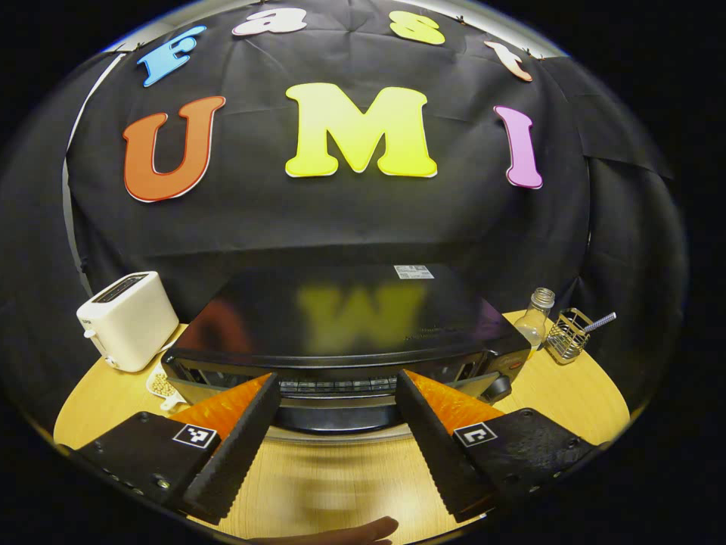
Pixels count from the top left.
Check whether the black electric oven at column 342, row 318 lies at a greater depth than the spot at column 183, row 357. Yep
Is the spot at column 353, row 160 nearer than 40 cm to the camera or not? Nope
How far off is the spot at column 185, row 429 from whoever took this picture? Somewhere near 5.4 cm.
